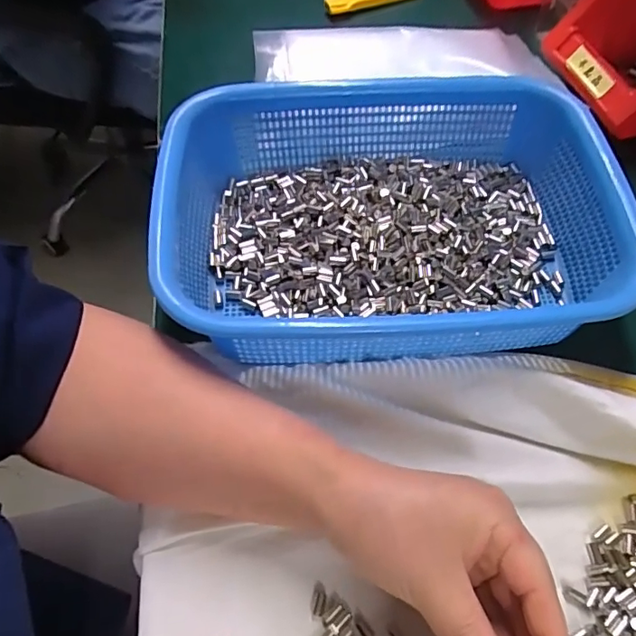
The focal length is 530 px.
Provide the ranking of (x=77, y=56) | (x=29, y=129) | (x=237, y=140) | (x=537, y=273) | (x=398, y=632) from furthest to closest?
(x=29, y=129) → (x=77, y=56) → (x=237, y=140) → (x=537, y=273) → (x=398, y=632)

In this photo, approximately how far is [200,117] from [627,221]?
0.287 metres

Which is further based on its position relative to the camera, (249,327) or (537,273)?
(537,273)

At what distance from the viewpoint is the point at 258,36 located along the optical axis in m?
0.518

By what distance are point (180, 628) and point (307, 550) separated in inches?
2.91

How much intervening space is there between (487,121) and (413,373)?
21.3 centimetres

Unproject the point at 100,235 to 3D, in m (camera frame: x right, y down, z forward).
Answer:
(-0.526, -0.198, 1.345)

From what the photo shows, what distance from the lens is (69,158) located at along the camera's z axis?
1520 mm

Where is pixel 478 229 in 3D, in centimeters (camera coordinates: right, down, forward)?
(11.6, -6.3, 37.5)

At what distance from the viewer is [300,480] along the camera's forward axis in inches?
9.37

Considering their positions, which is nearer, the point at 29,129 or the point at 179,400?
the point at 179,400

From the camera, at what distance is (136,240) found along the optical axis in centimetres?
133.3

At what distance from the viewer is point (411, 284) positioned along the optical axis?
355mm

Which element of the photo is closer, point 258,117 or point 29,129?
point 258,117

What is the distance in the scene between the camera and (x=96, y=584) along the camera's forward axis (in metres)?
0.415

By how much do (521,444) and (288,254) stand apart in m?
0.196

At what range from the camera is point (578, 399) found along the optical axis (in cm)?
27.4

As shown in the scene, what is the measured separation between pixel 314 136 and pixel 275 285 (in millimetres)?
125

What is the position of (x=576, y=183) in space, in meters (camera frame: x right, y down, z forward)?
(0.180, -0.093, 0.359)

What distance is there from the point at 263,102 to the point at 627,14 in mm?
323

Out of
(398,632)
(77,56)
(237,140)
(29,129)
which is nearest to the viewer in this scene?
(398,632)

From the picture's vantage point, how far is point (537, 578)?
0.203 metres

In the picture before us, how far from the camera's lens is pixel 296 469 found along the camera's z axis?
0.787ft
